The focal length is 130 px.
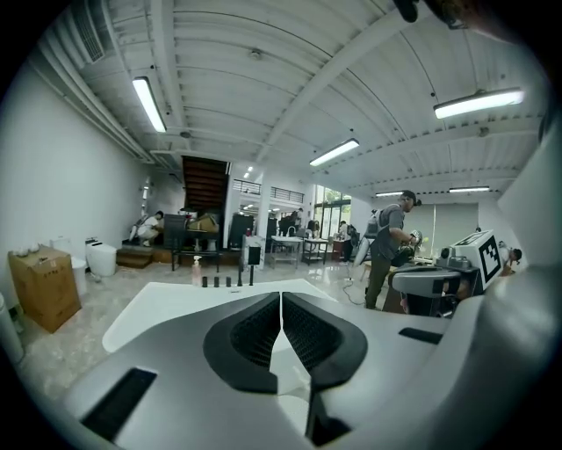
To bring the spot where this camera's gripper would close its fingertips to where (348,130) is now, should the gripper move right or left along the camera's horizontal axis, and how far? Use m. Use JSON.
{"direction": "right", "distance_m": 1.263}

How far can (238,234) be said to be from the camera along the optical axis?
3573 millimetres

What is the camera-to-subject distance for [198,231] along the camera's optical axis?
102.43 inches

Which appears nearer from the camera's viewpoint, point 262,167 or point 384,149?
point 384,149

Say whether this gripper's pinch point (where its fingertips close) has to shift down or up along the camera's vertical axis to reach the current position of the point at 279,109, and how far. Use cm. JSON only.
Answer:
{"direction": "up", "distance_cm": 198.2}

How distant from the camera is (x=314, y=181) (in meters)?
4.381

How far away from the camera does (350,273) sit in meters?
3.385

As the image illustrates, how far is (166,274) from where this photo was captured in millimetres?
2107

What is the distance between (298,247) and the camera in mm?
4085

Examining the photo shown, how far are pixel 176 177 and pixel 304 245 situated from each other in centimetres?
533.8

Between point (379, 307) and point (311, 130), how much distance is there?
3.374 meters

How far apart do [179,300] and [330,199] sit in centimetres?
513.0

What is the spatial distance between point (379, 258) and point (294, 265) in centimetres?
263.3

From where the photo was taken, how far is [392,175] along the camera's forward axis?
3.221m

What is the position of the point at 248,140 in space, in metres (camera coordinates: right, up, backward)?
(-0.646, 1.745, -2.403)

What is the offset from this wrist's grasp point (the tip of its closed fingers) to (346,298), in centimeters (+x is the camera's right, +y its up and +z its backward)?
(118.8, -127.3, -198.5)

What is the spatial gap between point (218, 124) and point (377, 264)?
3.678 metres

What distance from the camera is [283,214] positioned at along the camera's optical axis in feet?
15.928

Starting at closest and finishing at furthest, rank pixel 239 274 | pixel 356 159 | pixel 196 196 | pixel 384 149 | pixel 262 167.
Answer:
1. pixel 239 274
2. pixel 384 149
3. pixel 356 159
4. pixel 262 167
5. pixel 196 196

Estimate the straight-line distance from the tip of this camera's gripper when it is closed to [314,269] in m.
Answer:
3.878

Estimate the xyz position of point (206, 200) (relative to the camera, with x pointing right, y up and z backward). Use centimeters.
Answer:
(-273.9, 91.9, -452.5)

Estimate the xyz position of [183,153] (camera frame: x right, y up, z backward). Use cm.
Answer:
(-258.7, 191.9, -280.1)

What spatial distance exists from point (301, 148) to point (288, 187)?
185.8 cm

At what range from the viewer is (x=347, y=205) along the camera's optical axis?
4.917 meters

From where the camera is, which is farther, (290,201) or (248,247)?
(290,201)

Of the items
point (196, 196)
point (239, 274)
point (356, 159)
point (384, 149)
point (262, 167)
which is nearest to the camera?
point (239, 274)

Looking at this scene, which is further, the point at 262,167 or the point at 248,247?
the point at 262,167
